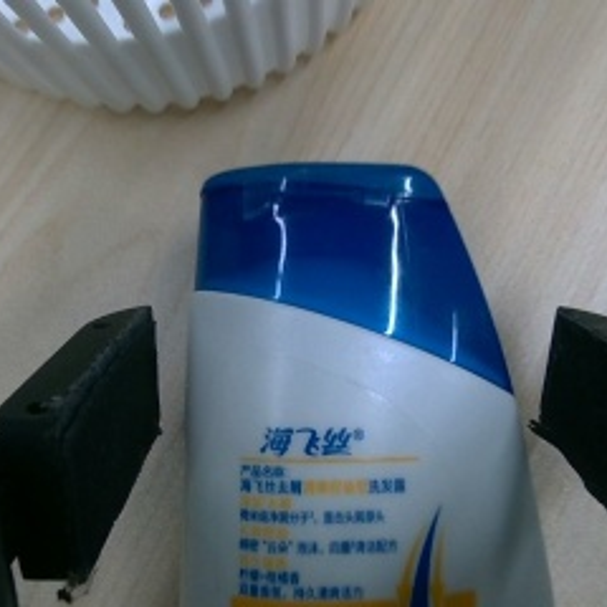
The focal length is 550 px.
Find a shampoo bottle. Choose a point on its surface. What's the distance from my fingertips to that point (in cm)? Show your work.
Where the fingertips would meet: pixel (353, 335), depth ≈ 11.2 cm
Shampoo bottle: pixel (362, 418), depth ≈ 7.8 cm
Forward = object depth - fingertip depth = 7.8 - 11.2 = -3.4 cm
Right of the fingertips ≈ -0.2 cm
Down from the fingertips ≈ 1.0 cm
Distance = sqrt(forward^2 + right^2 + down^2) = sqrt((-3.4)^2 + (-0.2)^2 + 1.0^2) = 3.5 cm
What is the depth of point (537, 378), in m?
0.112
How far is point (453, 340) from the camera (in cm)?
8.3
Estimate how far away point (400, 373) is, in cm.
8.0
